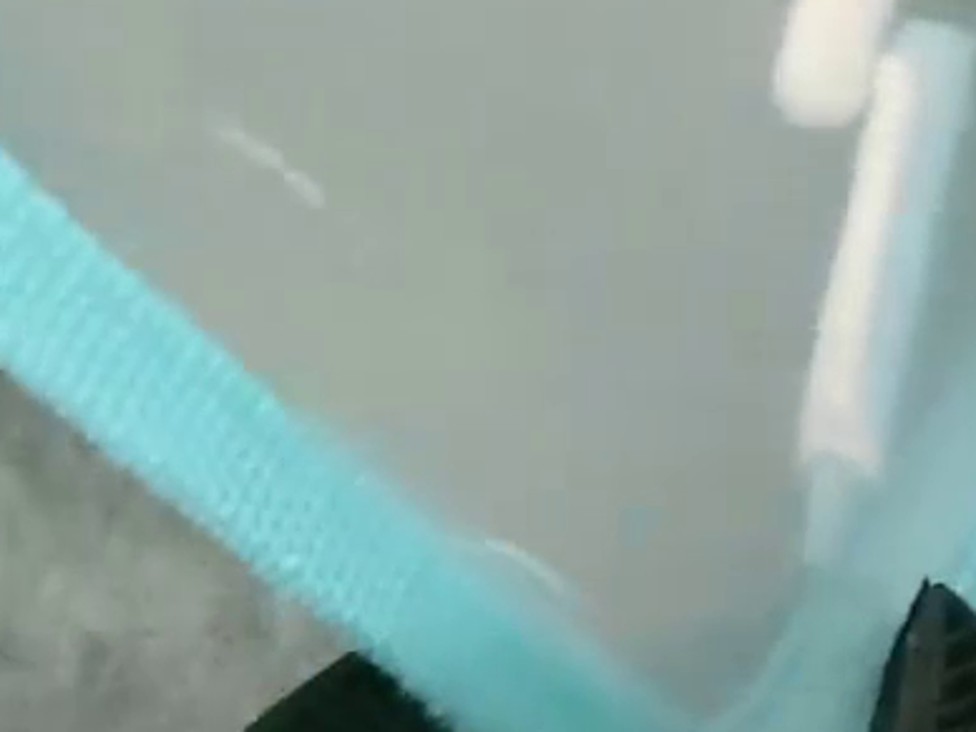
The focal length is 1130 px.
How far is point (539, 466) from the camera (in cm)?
15.7
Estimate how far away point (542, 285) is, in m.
0.16
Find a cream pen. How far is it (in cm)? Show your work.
Pixel: (894, 237)
Edge pixels: (852, 190), (940, 210)
Size in the image = √((940 - 852)² + (210 - 190)²) = 90 px
Actual size ≈ 1.2 cm
Distance from the camera = focal length · actual size / size in the image = 1130 · 1.2 / 90 = 15.1 cm
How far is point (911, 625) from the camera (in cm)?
11.9
